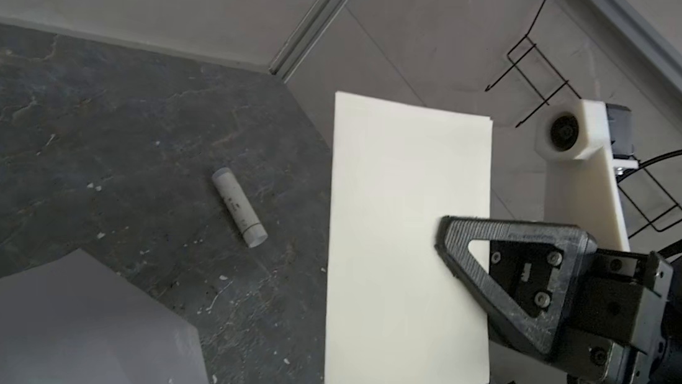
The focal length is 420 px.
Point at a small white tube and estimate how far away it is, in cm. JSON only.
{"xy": [235, 199], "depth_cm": 49.9}
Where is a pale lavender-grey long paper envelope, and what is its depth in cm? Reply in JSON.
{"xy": [36, 368], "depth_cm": 28.5}
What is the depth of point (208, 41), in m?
0.709
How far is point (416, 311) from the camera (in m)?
0.193
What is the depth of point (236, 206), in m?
0.496
